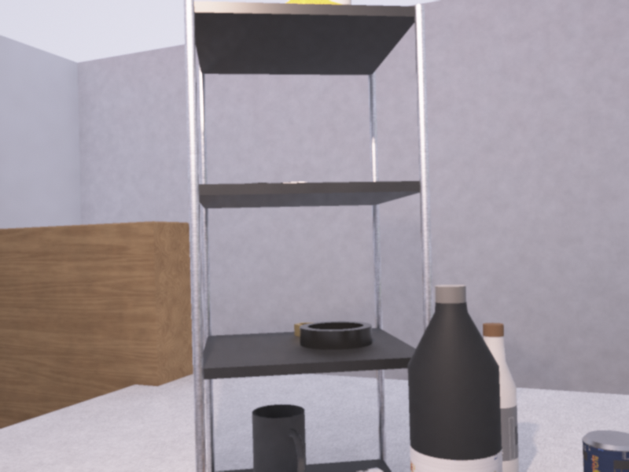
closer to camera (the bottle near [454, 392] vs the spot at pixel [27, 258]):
the bottle near [454, 392]
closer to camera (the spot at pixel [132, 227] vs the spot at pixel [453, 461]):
the spot at pixel [453, 461]
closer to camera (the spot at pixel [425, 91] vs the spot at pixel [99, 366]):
the spot at pixel [425, 91]
